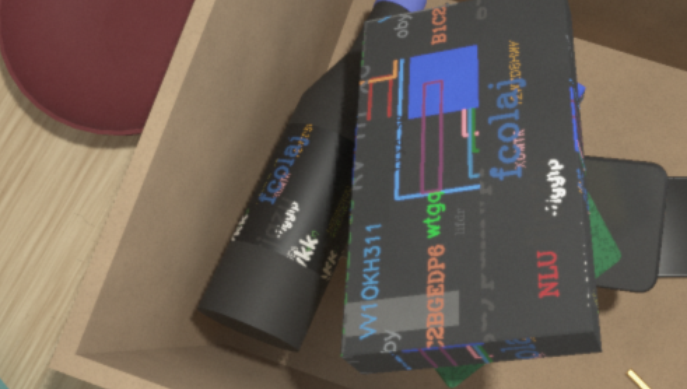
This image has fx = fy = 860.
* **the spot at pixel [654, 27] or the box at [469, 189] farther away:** the spot at pixel [654, 27]
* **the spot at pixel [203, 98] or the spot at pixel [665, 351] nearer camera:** the spot at pixel [203, 98]
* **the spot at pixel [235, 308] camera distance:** 17.8 inches
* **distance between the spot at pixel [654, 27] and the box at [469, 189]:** 9.2 inches
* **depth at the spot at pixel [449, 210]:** 14.6 inches
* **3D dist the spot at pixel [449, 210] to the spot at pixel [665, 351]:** 10.4 inches
